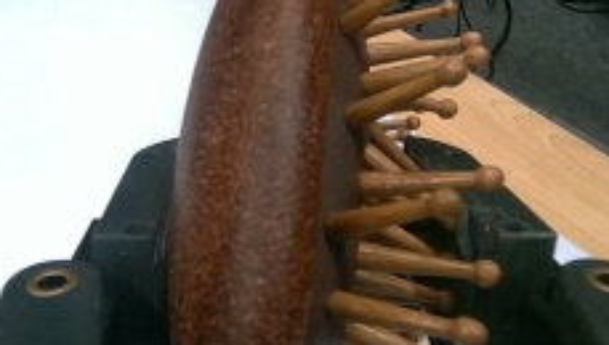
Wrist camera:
- how far away is the point at (283, 282) from the camera in this shot
(Unit: centimetres)
- About 6.2 cm
- which of the point at (570, 107) and the point at (575, 6) does the camera see from farther away
- The point at (575, 6)
- So how far is the point at (110, 25) from the brush at (269, 187) (centimetres)?
- About 42.6 cm
